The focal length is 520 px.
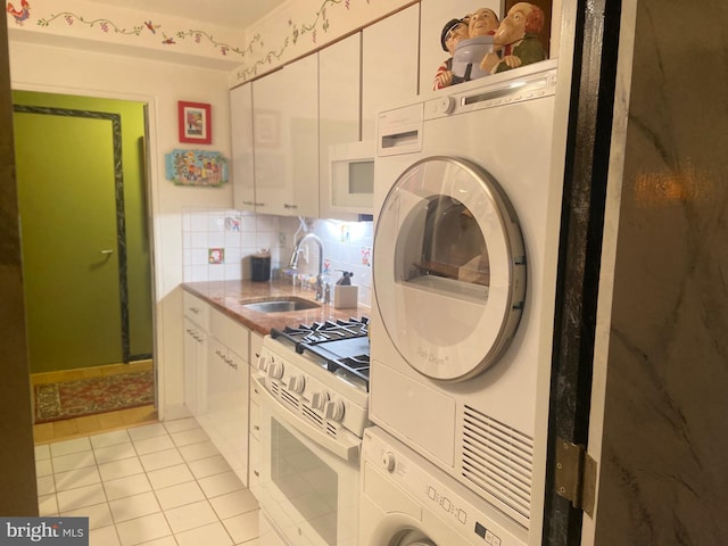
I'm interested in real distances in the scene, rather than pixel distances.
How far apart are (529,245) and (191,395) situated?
2911mm

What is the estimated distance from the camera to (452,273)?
1.18 meters

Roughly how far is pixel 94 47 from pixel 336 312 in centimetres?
204

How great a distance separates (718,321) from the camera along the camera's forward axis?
0.71 m

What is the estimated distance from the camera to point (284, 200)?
2.72 m

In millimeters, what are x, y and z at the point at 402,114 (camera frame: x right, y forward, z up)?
(90, 1235, 374)

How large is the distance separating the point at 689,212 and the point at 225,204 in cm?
312

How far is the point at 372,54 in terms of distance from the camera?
1.98m

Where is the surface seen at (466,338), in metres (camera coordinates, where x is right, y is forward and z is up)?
(0.21, 1.05, -0.13)

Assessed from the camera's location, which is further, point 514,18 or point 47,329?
point 47,329

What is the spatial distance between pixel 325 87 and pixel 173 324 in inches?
77.7

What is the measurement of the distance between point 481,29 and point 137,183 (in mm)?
3776

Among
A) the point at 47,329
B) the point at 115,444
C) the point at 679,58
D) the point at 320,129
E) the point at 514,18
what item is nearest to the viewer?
the point at 679,58

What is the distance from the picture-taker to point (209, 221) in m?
3.45

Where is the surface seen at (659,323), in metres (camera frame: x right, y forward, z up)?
(0.39, 0.69, -0.07)

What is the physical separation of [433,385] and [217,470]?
2.10 metres

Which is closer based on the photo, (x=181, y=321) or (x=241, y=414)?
(x=241, y=414)

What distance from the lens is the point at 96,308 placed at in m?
4.33

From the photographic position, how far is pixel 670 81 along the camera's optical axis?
65cm

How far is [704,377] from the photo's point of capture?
2.36ft

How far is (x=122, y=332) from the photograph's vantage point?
4.45 meters

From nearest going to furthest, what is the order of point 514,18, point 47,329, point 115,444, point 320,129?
point 514,18, point 320,129, point 115,444, point 47,329

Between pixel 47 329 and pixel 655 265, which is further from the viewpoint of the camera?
pixel 47 329
